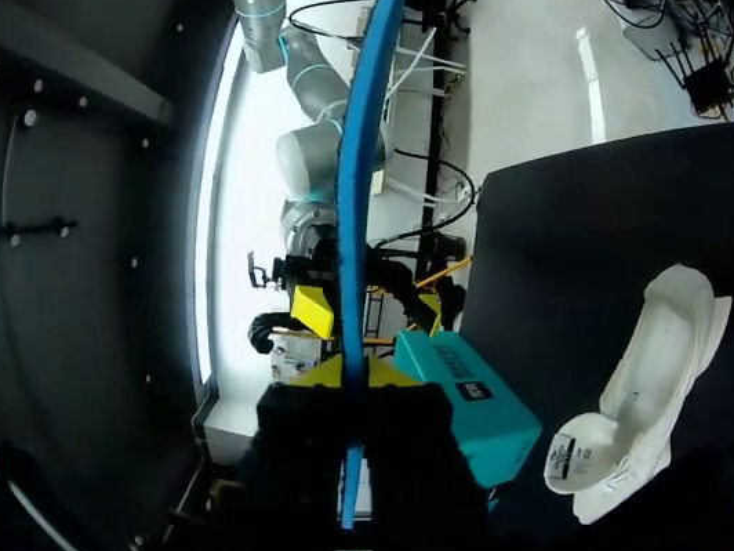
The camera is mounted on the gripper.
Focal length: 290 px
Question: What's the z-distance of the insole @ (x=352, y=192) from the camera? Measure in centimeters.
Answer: The camera is 7.7 cm from the insole @ (x=352, y=192).

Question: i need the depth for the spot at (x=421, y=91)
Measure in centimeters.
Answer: 280.7 cm or so.

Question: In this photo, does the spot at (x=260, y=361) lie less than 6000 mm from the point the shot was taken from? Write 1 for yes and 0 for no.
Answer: 1

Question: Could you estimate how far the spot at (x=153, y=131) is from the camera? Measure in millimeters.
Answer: About 2121 mm.

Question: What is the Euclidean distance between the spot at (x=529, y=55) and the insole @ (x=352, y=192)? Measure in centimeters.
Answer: Looks like 211.0 cm.

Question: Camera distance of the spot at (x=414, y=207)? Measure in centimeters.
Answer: Somewhere near 310.1 cm.

